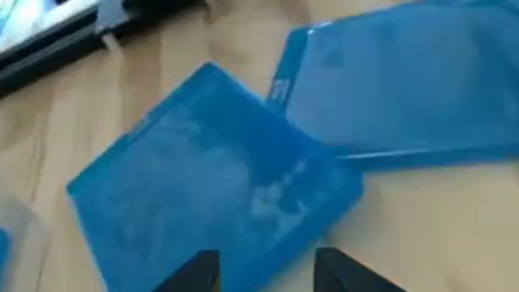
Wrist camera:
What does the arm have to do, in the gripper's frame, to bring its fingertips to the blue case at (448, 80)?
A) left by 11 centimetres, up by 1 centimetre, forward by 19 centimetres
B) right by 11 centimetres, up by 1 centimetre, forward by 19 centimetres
B
